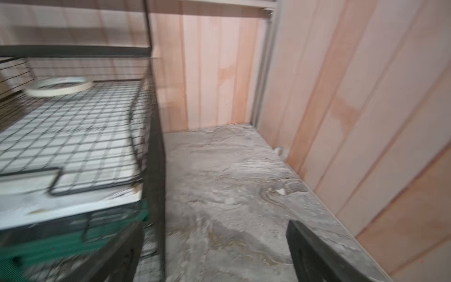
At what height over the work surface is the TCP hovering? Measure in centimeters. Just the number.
21.8
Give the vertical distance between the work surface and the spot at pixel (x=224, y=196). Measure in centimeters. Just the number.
0.0
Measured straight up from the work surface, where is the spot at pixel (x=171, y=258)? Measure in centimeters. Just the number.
0.0
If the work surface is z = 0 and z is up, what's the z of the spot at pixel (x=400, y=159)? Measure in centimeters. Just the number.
16.0
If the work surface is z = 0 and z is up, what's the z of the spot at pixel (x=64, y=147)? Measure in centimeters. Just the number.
19.9
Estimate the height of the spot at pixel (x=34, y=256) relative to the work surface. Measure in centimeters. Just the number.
13.3
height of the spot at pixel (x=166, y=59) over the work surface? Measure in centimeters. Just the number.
22.8
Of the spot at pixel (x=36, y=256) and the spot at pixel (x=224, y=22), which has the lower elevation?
spot at pixel (x=36, y=256)
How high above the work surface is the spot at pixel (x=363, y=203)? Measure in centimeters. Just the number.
5.6
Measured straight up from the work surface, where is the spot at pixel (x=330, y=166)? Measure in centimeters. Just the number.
5.9
